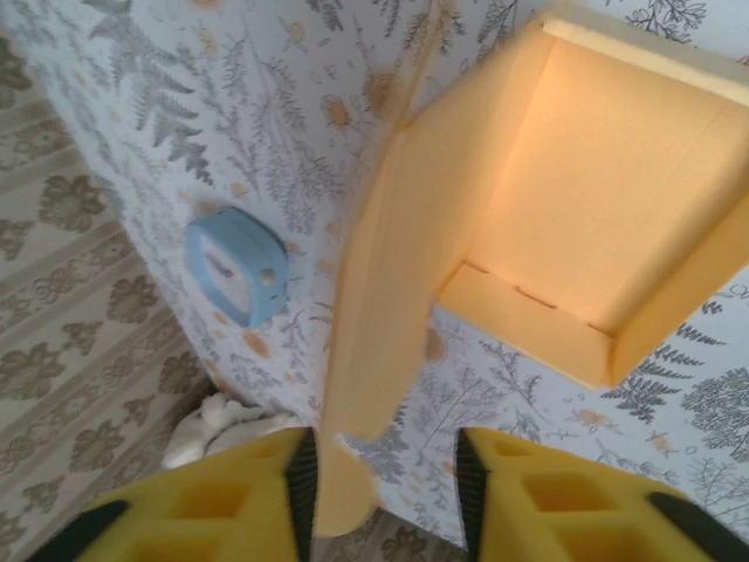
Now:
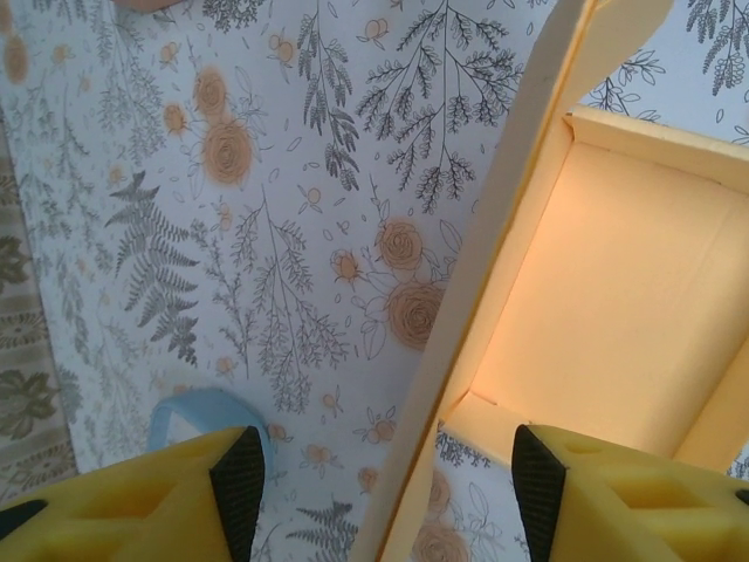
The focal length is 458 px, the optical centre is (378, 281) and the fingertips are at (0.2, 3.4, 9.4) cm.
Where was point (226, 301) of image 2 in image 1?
[228, 132]
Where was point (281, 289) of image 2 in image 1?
[278, 128]
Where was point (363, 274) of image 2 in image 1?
[353, 123]
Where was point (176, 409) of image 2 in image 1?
[203, 233]
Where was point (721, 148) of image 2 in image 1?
[694, 80]
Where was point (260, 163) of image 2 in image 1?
out of view
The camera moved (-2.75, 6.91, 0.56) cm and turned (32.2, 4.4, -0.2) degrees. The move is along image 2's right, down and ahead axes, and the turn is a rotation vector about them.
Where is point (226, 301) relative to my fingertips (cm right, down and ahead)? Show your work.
Match in image 1: (228, 132)
Lens distortion: small
With the camera's turn undone = (228, 132) rotated by (-32.2, -4.4, 0.2) degrees = (191, 396)
Shift in y = 396 - 301 = 95 px
Pixels from centre = 396 - 281 = 115 px
Depth = (focal length · move down - pixels from centre · move ahead) / shift = (458 · 6.91 - 115 · 0.56) / 95 = (3164.78 - 64.4) / 95 = 3100.38 / 95 = 32.6 cm
Right of the camera = (x - centre x) · depth / focal length = (226 - 378) · 32.6 / 458 = -10.8 cm
Down from the camera = (y - centre y) · depth / focal length = (301 - 281) · 32.6 / 458 = 1.4 cm
From the fingertips = (right, down, depth) - fingertips = (-10.8, 1.4, 32.6) - (0.2, 3.4, 9.4) = (-11.0, -2.0, 23.2) cm
If I closed now, would that point be between the fingertips? no
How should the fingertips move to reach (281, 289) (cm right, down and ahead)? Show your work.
Match in image 1: (278, 128)
Lens distortion: small
With the camera's turn undone = (278, 128) rotated by (-32.2, -4.4, 0.2) degrees = (243, 392)
Shift in y = 392 - 289 = 103 px
Pixels from centre = 392 - 281 = 111 px
Depth = (focal length · move down - pixels from centre · move ahead) / shift = (458 · 6.91 - 111 · 0.56) / 103 = (3164.78 - 62.16) / 103 = 3102.62 / 103 = 30.1 cm
Right of the camera = (x - centre x) · depth / focal length = (281 - 378) · 30.1 / 458 = -6.4 cm
Down from the camera = (y - centre y) · depth / focal length = (289 - 281) · 30.1 / 458 = 0.5 cm
From the fingertips = (right, down, depth) - fingertips = (-6.4, 0.5, 30.1) - (0.2, 3.4, 9.4) = (-6.6, -2.9, 20.7) cm
If I closed now, would that point be between the fingertips? no
